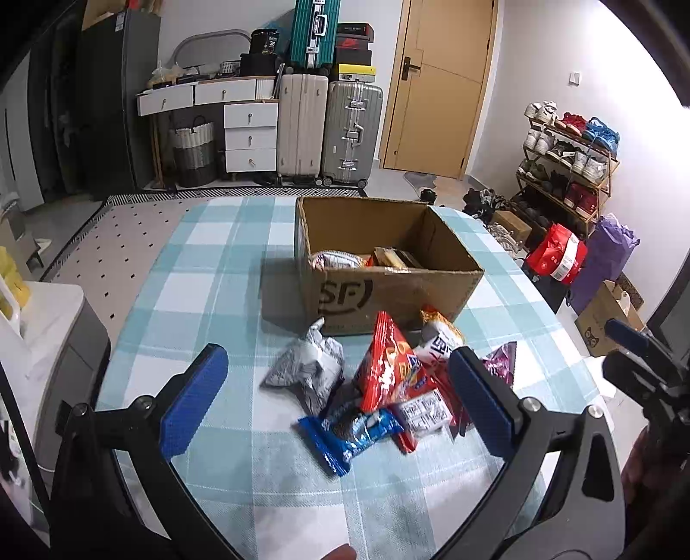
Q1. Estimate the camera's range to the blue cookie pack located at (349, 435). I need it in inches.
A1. Roughly 8.4 inches from the viewpoint.

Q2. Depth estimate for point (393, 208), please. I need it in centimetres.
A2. Looks like 41.7 centimetres.

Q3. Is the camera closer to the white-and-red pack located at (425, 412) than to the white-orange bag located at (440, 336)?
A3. Yes

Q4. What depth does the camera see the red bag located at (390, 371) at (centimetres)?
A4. The camera is 21.5 centimetres from the red bag located at (390, 371).

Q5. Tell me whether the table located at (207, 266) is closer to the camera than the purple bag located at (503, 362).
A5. No

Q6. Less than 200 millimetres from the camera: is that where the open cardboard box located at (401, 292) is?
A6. No

